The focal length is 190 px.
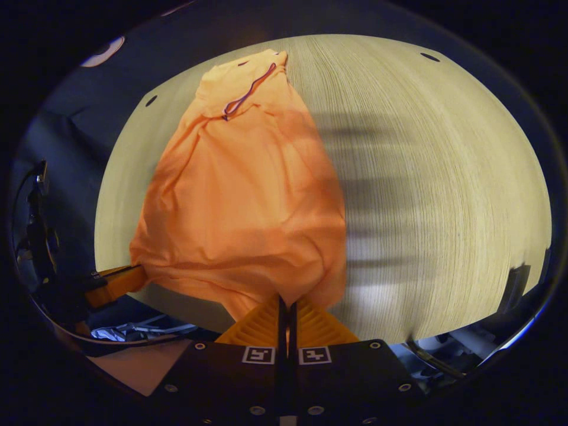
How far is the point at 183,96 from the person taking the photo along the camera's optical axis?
1.057 ft

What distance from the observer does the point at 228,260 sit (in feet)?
0.611

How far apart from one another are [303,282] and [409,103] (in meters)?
0.281

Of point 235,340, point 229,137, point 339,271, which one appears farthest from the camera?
point 229,137

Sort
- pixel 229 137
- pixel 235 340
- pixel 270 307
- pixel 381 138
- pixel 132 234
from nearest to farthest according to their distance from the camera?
1. pixel 235 340
2. pixel 270 307
3. pixel 381 138
4. pixel 229 137
5. pixel 132 234

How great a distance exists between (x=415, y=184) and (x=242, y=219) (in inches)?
7.22

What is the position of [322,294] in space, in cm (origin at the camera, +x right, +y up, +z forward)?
(3.3, -8.1, 14.9)

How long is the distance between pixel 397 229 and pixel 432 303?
101 millimetres

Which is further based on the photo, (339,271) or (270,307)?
(339,271)

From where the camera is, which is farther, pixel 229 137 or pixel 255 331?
pixel 229 137

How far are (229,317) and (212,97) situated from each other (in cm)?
38.6

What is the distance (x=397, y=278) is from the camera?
14.5cm

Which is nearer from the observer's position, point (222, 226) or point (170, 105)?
point (222, 226)

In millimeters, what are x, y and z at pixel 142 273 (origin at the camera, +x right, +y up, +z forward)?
(-203, -97, 203)

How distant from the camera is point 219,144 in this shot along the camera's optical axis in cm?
22.5

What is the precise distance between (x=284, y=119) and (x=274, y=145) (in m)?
0.044

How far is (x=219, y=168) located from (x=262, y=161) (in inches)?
2.25

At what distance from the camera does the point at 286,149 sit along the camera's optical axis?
195 mm

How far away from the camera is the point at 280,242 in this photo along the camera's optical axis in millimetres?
176

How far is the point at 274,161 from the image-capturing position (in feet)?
0.641

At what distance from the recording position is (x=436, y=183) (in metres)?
0.149

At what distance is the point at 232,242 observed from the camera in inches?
7.49

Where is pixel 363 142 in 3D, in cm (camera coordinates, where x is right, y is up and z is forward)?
(8.7, 8.7, 18.2)
